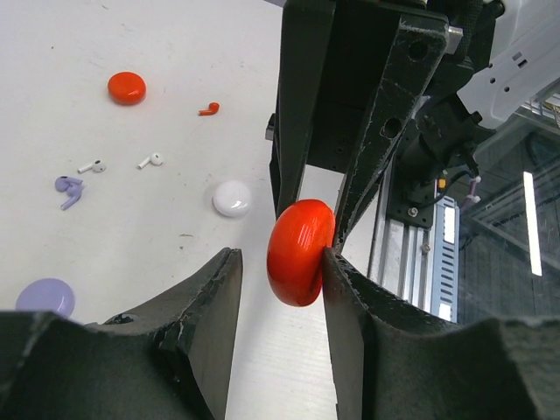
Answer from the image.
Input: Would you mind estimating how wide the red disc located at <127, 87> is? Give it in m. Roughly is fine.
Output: approximately 0.05 m
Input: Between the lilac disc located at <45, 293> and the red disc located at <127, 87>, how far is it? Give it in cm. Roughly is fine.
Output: approximately 28 cm
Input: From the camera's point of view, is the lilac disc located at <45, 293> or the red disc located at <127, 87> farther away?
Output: the red disc
